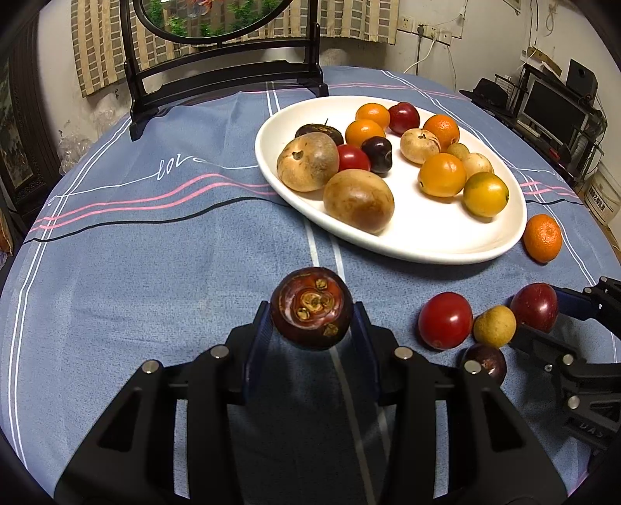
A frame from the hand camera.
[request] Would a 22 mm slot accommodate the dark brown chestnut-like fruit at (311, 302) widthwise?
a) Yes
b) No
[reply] b)
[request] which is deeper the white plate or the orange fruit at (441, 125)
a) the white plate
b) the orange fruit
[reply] b)
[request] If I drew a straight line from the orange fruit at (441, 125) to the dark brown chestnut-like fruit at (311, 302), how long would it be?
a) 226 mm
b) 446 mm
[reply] a)
